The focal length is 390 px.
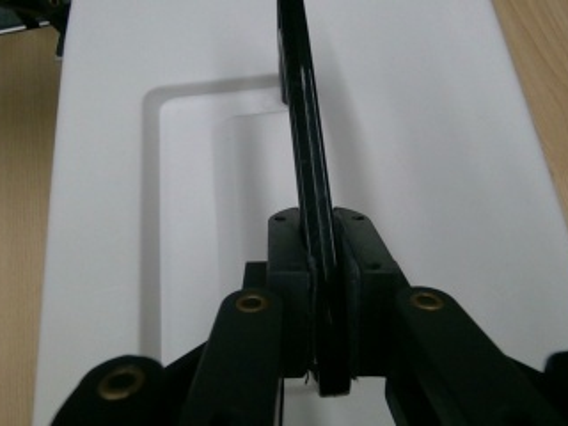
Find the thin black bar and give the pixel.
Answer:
(311,178)

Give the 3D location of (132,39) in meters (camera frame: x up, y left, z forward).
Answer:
(0.092, 0.080, 0.203)

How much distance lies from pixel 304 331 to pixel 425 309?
0.024 metres

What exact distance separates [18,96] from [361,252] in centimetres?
35.3

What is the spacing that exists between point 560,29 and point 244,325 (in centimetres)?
38.8

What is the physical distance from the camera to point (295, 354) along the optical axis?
7.8cm

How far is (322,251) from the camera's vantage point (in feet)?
0.286

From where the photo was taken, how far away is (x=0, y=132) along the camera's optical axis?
12.22 inches

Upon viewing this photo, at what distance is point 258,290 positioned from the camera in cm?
7.4

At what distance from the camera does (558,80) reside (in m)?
0.305

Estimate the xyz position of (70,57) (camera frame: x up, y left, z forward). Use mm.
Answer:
(81, 111, 200)

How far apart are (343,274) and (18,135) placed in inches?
12.87

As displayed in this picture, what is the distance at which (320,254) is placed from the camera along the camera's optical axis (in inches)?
3.43

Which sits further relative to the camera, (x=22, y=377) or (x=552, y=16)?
(x=552, y=16)

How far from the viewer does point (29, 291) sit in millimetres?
271

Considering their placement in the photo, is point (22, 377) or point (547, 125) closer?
point (22, 377)

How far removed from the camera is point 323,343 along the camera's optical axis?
84 millimetres

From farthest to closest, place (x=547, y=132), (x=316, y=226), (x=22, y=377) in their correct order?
(x=547, y=132) > (x=22, y=377) > (x=316, y=226)
